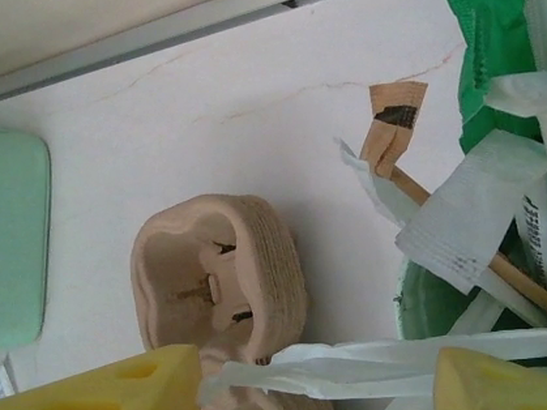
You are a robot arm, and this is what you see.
1. Given 30 cm, is point column 521, row 340 nearer the camera than that? (Y/N)
Y
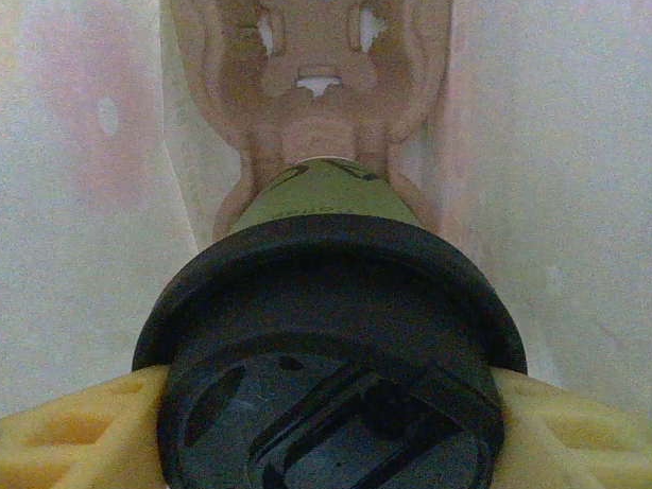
2. Given 10 cm, is point column 357, row 237 nearer the camera than that? (Y/N)
Y
